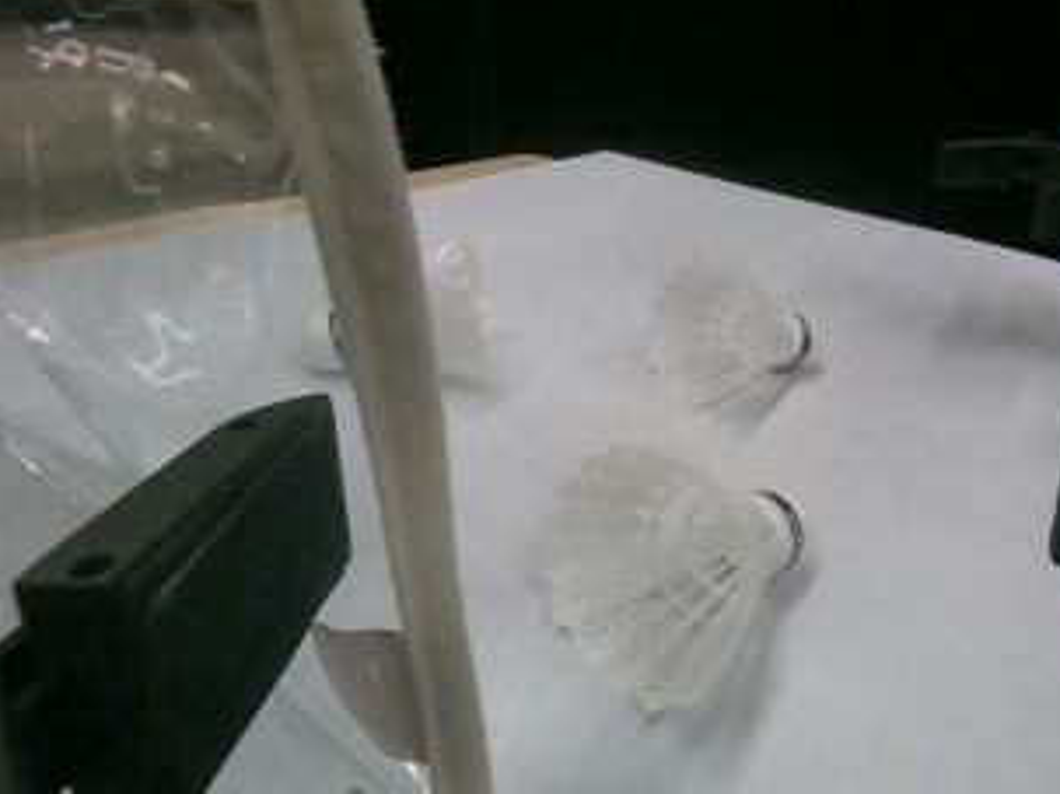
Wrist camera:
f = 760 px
Question: Tell me the width of the white plastic shuttlecock at (722, 334) in the real world.
Options: 16.9cm | 10.2cm | 6.2cm | 27.8cm
Answer: 6.2cm

Question: What depth does the camera see the white plastic-skirted shuttlecock at (467, 348) at?
Options: 30.0cm | 42.8cm | 14.7cm | 21.0cm
Answer: 30.0cm

Question: Find the depth of the white plastic shuttlecock at (722, 334).
Options: 17.8cm | 25.0cm | 35.2cm | 49.6cm
Answer: 35.2cm

